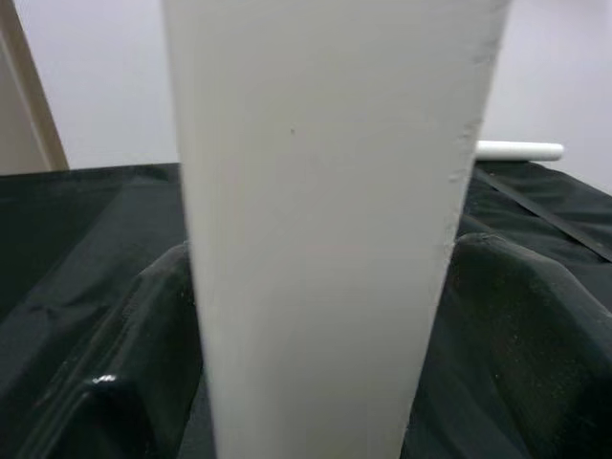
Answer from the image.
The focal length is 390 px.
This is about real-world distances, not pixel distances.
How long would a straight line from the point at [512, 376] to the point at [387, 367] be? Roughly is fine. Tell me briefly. roughly 1 inch
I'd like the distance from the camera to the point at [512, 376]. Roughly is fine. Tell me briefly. Maybe 3 inches.
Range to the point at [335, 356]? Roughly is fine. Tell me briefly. 3 inches, roughly.
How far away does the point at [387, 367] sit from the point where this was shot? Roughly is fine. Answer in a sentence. The point at [387, 367] sits about 3 inches away.
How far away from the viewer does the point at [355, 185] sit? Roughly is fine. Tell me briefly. Close to 2 inches.
